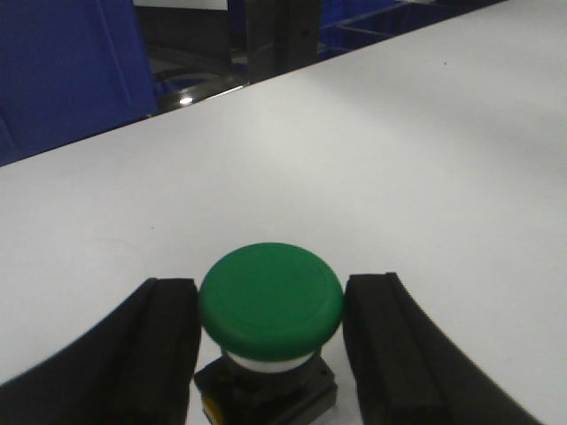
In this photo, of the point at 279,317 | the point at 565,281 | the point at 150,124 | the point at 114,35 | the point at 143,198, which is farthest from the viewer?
the point at 114,35

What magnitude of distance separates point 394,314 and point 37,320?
0.17m

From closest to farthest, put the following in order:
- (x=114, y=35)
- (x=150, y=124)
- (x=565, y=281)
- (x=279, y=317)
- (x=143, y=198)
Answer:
(x=279, y=317) < (x=565, y=281) < (x=143, y=198) < (x=150, y=124) < (x=114, y=35)

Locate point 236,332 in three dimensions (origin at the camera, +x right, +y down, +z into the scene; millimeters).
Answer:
(-8, 32, 100)

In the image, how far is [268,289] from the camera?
0.355ft

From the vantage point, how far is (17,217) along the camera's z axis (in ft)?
0.82

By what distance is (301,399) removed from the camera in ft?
0.42

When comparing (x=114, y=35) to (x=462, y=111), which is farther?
(x=114, y=35)

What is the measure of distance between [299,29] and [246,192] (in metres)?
0.36

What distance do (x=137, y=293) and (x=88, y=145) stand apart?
0.23 m

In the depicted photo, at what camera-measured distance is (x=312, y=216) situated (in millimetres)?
245

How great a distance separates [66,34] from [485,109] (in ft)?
1.09

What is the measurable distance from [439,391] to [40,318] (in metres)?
0.18

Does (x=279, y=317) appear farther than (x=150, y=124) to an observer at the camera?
No

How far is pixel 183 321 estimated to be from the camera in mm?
99

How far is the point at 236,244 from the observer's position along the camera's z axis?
22.9 cm

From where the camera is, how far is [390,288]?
107mm

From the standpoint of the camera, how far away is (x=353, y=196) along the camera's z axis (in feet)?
0.84

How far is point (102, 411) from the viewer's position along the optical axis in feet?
0.22

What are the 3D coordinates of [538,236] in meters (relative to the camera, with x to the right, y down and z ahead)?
(0.138, 0.023, 0.231)

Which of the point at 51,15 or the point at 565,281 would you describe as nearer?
the point at 565,281

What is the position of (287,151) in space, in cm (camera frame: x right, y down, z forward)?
(1.0, -2.8, 29.4)

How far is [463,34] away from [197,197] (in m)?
0.33
